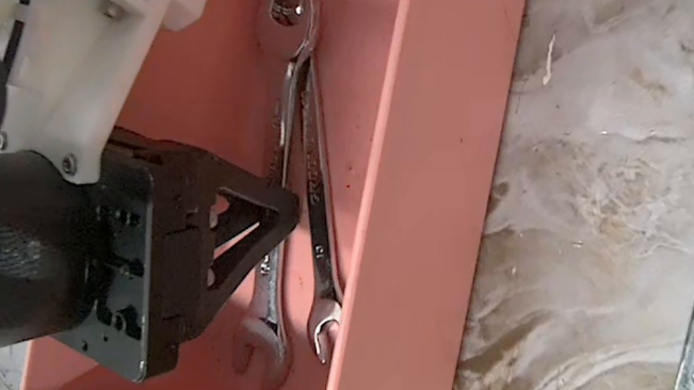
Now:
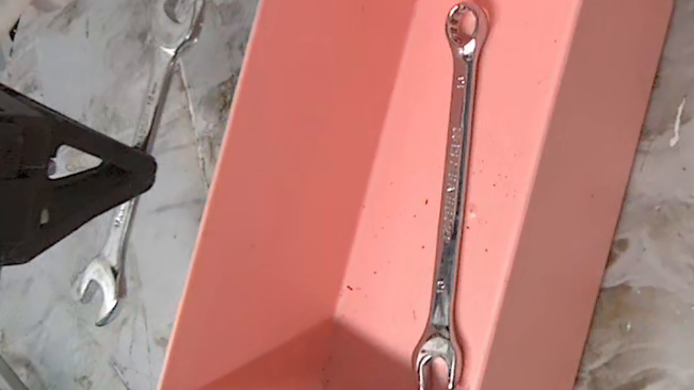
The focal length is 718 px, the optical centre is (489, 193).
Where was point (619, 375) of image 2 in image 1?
[508, 320]
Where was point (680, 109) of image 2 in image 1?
[551, 46]
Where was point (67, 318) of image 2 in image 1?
out of view
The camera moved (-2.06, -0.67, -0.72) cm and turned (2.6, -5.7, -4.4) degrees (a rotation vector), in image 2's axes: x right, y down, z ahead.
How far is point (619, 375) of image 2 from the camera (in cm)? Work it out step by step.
Match in image 1: (508, 320)
Lens distortion: small, but non-square pixels can throw off triangulation
Depth ≈ 28.0 cm
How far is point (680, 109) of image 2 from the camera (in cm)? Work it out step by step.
Match in image 1: (551, 46)
Lens distortion: small, but non-square pixels can throw off triangulation
Depth ≈ 28.1 cm
